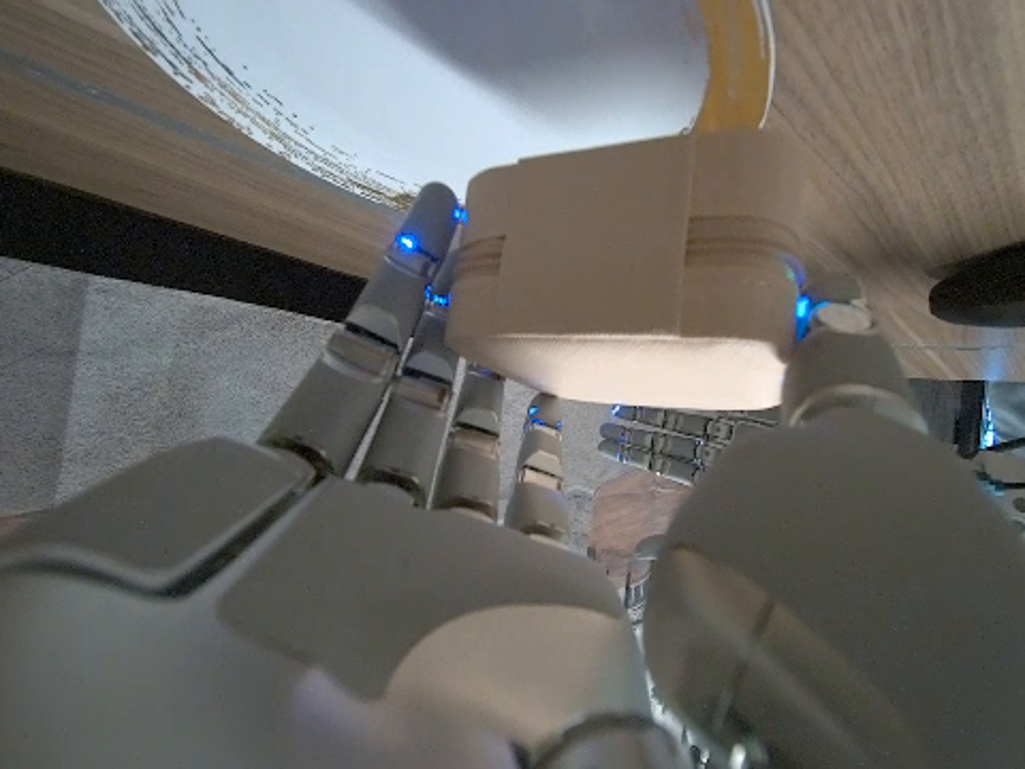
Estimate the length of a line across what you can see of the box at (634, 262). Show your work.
Actual size ≈ 8.0 cm
Edge pixels: (459, 249), (787, 274)
Size in the image = √((787 - 459)² + (274 - 249)²) = 329 px
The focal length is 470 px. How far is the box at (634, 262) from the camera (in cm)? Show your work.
Distance from the camera = focal length · actual size / size in the image = 470 · 8.0 / 329 = 11.4 cm
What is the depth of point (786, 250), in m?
0.100
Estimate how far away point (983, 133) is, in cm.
19.9
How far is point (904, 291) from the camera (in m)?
0.382
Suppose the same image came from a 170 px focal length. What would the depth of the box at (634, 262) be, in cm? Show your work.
Distance from the camera = focal length · actual size / size in the image = 170 · 8.0 / 329 = 4.1 cm
